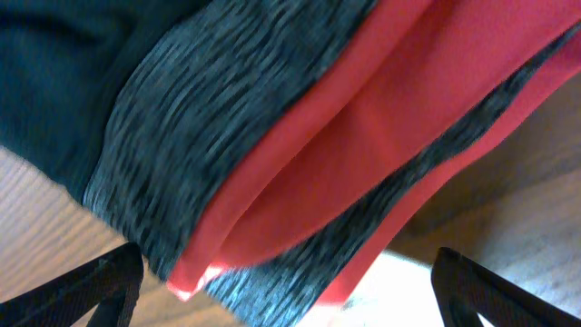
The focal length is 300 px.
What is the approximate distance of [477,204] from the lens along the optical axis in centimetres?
9.9

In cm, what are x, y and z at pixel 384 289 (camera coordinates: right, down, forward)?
(3.8, 4.9, 11.4)

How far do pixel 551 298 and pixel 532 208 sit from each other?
0.099ft

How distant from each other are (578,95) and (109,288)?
0.145 m

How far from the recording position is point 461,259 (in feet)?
0.275

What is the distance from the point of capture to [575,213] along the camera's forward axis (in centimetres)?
9.1

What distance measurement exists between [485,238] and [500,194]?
0.052 ft

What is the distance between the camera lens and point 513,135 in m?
0.093

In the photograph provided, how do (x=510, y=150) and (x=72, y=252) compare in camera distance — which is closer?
(x=510, y=150)

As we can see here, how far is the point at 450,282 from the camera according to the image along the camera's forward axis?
0.086 meters

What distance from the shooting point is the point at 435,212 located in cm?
10.4

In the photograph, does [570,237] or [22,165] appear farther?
[22,165]

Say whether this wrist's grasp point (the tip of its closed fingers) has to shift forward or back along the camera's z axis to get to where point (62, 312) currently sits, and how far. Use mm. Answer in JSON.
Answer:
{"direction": "back", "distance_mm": 32}

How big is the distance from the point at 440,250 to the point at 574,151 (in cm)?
5.0

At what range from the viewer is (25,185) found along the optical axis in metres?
0.187

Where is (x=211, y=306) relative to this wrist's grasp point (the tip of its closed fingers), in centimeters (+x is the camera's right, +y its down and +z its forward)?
(-3.8, 3.7, 5.1)

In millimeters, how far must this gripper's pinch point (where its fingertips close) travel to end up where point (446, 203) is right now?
60

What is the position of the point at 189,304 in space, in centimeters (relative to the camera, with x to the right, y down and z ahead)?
(-5.1, 7.3, 15.1)

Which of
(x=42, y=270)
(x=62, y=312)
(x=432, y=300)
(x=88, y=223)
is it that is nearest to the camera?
(x=62, y=312)

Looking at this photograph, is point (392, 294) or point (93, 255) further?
point (93, 255)

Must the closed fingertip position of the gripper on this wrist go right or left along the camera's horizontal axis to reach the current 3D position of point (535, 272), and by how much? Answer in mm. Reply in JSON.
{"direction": "right", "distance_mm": 81}

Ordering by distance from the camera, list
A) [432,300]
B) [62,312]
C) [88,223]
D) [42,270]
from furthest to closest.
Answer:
[42,270], [88,223], [432,300], [62,312]

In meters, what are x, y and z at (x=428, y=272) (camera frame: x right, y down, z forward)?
(0.052, 0.041, 0.108)

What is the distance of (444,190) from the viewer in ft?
0.336

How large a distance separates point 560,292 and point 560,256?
0.039 feet

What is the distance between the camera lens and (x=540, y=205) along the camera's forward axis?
93mm

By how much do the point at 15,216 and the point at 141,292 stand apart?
0.112 meters
